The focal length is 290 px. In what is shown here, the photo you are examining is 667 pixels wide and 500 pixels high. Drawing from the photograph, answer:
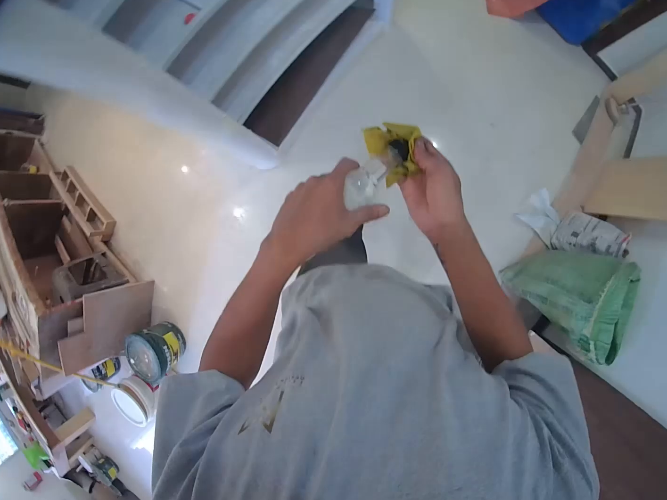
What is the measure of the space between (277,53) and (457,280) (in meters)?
1.10

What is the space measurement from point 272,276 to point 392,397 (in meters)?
0.19

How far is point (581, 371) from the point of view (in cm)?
78.2

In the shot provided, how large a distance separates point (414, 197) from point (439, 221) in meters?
0.06

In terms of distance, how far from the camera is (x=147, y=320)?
5.187ft

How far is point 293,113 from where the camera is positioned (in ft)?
4.02

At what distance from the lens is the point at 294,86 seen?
3.610 ft

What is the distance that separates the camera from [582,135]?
112.1 cm

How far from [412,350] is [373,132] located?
28.9 centimetres

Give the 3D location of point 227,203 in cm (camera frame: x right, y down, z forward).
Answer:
(-55.2, -24.0, 141.6)

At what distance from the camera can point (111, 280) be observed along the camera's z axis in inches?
55.64

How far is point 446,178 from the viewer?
34.9cm

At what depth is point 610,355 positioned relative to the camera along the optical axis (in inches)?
25.27

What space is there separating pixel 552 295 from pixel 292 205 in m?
1.22

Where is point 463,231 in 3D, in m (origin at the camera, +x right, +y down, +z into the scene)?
(0.167, -0.026, 0.346)

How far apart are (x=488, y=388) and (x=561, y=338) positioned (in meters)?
1.19

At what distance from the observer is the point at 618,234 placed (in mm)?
865

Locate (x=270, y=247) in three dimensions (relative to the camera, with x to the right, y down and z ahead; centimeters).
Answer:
(-7.3, -0.3, 33.1)
